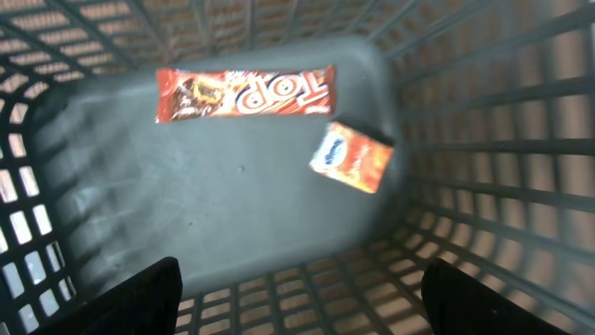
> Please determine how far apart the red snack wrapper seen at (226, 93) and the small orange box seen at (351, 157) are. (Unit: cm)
14.0 cm.
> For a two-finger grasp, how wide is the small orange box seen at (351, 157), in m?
0.072 m.
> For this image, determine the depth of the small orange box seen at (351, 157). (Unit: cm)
31.0 cm.
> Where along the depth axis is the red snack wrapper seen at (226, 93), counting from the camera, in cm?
29.3 cm.
